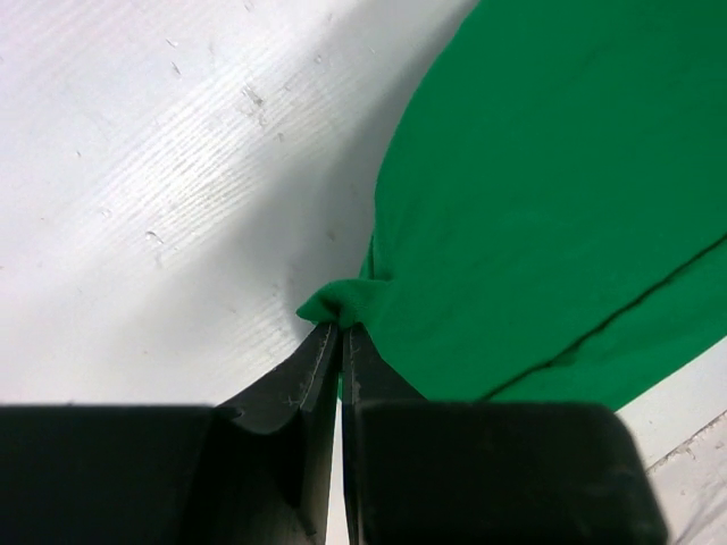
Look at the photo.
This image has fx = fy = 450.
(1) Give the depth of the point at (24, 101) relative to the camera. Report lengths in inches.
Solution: I'd say 8.8 in.
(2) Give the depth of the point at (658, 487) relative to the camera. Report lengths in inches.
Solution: I'd say 15.0 in.
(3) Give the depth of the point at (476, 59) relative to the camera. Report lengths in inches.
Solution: I'd say 10.1 in.
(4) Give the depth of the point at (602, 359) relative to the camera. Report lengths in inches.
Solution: I'd say 12.8 in.
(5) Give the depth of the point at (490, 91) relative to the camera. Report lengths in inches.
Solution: I'd say 10.3 in.
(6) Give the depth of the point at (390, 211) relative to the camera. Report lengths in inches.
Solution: I'd say 10.5 in.
